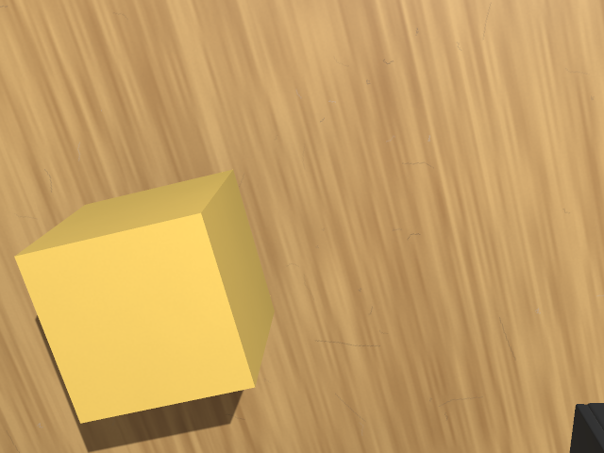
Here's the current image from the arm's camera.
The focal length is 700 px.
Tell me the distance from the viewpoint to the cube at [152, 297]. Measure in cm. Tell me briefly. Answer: About 17.9 centimetres.
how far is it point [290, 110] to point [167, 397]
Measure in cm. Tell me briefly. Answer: Estimated: 8.9 centimetres.
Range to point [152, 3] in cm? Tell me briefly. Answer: Close to 20.5 centimetres.
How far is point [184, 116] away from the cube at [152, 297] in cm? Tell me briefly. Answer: 6.2 centimetres
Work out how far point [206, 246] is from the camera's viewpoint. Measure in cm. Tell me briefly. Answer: Roughly 17.4 centimetres.
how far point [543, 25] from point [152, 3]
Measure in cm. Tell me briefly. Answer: My estimate is 11.3 centimetres.
